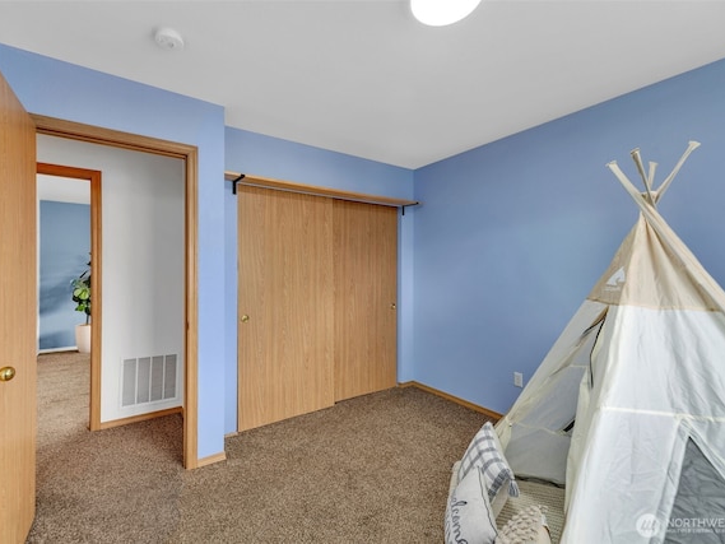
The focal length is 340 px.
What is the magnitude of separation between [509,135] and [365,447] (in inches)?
109

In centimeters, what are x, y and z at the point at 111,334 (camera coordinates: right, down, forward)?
(-210, 52, 274)

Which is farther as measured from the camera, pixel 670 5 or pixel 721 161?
pixel 721 161

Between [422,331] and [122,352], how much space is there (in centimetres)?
287

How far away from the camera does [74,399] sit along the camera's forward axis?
10.6 ft

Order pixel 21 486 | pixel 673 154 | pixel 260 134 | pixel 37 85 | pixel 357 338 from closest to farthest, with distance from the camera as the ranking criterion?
pixel 21 486 < pixel 37 85 < pixel 673 154 < pixel 260 134 < pixel 357 338

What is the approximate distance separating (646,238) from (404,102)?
5.26 ft

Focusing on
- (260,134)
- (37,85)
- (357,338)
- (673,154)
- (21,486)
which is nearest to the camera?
(21,486)

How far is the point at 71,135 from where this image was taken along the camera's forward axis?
1828 millimetres

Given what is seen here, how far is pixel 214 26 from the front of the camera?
1562 millimetres

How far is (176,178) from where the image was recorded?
3023 millimetres

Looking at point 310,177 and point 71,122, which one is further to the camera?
point 310,177

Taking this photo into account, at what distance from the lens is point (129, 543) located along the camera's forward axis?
156cm

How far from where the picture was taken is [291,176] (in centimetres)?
298

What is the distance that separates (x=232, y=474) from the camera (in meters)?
2.12

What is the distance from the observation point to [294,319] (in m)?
3.04

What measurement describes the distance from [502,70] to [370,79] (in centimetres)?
76

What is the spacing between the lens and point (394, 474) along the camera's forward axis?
2.17 m

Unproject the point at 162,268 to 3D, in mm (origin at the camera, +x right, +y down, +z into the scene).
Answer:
(-1818, -36, 2993)

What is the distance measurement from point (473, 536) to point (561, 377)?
1.04 meters

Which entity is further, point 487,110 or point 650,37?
point 487,110

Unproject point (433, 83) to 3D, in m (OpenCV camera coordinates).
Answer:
(0.43, -1.15, 2.10)

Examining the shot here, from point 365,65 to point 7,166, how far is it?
5.63 feet
